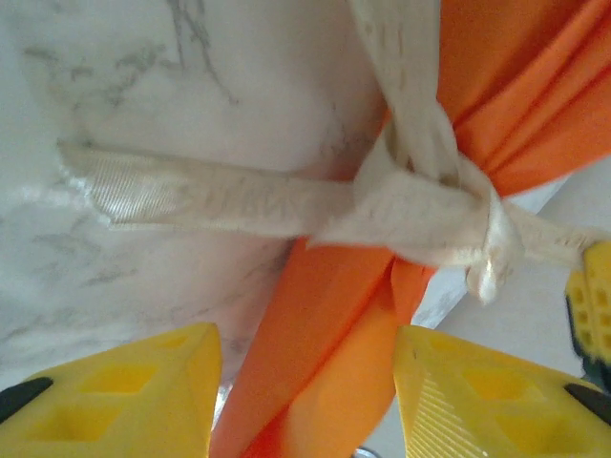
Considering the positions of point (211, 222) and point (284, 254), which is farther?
point (284, 254)

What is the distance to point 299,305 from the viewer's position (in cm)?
14.7

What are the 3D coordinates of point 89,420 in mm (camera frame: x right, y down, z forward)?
(-35, 32, 61)

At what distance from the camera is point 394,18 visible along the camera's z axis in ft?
0.269

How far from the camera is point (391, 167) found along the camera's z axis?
0.350ft

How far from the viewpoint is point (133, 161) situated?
0.103 metres

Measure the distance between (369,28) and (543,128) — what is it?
0.079m

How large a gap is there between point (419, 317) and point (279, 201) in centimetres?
40.5

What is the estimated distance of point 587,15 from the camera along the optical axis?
0.097 metres

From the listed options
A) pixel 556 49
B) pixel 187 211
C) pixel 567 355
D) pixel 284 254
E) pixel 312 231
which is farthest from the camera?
pixel 567 355

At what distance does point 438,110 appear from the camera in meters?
0.099

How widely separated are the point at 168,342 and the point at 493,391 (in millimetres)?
67

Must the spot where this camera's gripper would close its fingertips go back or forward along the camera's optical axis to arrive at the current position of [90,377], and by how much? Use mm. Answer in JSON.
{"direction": "back", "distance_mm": 29}

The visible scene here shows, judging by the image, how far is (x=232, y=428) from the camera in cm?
15.4

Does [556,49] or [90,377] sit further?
[556,49]

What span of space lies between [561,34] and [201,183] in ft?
0.365

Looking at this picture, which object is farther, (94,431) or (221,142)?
(221,142)

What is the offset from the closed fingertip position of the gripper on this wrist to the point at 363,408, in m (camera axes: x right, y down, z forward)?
(0.020, 0.036, 0.038)

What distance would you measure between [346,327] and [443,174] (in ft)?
0.210

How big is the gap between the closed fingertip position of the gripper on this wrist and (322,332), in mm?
45

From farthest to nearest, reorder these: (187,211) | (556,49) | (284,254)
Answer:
(284,254), (187,211), (556,49)

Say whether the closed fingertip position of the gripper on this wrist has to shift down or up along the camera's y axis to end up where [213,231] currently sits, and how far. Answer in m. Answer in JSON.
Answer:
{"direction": "up", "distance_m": 0.028}

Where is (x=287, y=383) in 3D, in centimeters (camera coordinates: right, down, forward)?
(-0.6, 6.0, 14.3)

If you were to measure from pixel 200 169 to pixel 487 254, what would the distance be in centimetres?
10.8

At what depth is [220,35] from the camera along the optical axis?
97mm

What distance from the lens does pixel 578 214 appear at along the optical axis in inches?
23.30

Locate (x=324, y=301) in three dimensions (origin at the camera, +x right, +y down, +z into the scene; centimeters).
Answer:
(0.7, 2.7, 13.9)
